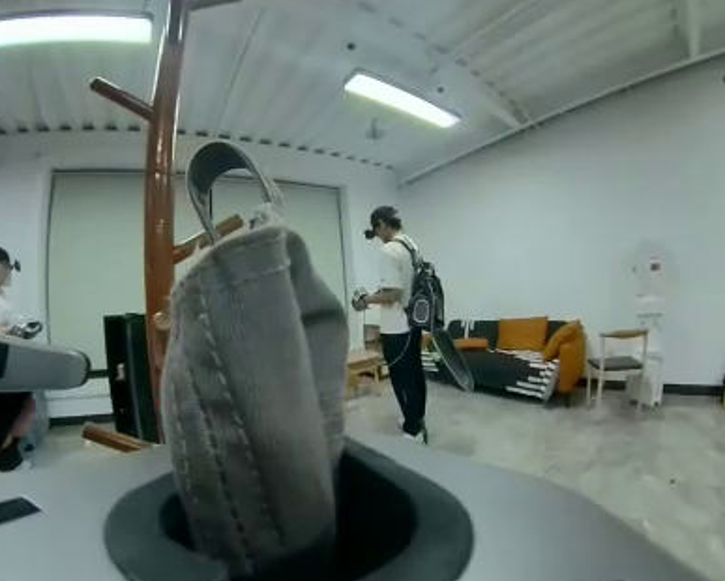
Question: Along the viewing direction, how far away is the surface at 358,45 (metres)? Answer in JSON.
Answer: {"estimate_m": 2.19}

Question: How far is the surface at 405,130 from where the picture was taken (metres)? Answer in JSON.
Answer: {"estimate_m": 3.92}

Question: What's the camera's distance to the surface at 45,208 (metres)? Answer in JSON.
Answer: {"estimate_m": 1.99}

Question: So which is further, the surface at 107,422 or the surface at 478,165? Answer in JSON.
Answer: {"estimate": "surface at 478,165"}

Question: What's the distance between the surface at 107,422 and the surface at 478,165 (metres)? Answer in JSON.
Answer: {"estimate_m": 6.42}

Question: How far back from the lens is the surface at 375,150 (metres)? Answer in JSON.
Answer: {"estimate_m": 4.47}

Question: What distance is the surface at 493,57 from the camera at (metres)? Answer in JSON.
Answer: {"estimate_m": 2.47}

